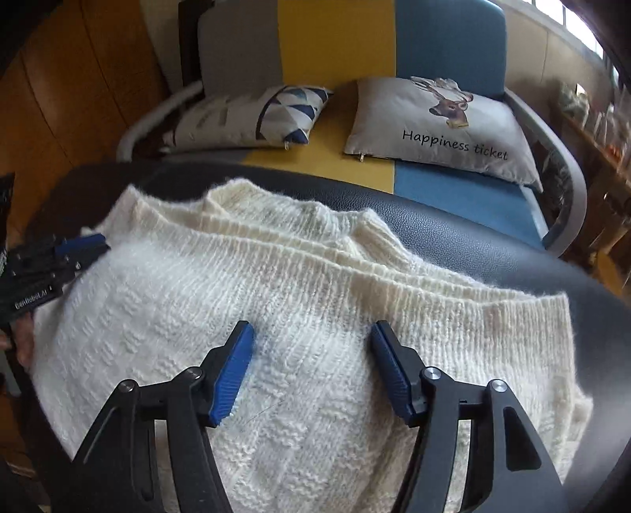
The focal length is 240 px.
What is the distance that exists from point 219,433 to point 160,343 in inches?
2.25

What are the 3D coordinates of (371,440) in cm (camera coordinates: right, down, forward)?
(2.5, 7.2, 7.9)

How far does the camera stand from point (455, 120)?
0.432 meters

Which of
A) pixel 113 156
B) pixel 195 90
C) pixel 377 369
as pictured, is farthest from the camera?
pixel 113 156

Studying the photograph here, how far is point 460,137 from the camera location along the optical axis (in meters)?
0.436

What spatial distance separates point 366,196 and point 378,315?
123 mm

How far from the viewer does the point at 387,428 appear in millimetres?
82

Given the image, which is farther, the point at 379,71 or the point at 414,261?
the point at 379,71

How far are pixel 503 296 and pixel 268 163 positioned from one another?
1.880 ft

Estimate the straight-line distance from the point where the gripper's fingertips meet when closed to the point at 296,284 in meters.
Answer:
0.027

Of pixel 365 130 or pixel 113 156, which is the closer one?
pixel 365 130

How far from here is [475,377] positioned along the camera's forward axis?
0.090m

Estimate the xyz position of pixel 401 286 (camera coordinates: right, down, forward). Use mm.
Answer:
(48, 11, 122)

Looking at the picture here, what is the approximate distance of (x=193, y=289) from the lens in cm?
12.8

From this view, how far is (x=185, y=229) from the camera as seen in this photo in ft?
0.525

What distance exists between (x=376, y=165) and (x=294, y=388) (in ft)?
1.741

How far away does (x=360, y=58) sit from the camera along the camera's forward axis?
0.544 meters

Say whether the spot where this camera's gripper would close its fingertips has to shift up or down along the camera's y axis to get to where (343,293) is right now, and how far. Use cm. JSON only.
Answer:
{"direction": "up", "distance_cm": 2.2}

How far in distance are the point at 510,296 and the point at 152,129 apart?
96.7 cm

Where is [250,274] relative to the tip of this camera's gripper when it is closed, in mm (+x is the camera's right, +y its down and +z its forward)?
(-35, -31, 6)

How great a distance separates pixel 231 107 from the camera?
576 millimetres

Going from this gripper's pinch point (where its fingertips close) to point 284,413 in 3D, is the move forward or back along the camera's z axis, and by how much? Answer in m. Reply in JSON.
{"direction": "back", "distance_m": 0.040}

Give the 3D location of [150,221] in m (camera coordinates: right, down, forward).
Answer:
(-0.134, -0.036, 0.170)

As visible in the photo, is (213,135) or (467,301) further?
(213,135)

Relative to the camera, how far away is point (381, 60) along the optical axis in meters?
0.529

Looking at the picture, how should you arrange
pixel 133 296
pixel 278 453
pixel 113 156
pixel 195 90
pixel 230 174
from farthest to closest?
pixel 113 156 > pixel 195 90 > pixel 230 174 > pixel 133 296 > pixel 278 453

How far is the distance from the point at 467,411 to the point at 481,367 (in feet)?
0.147
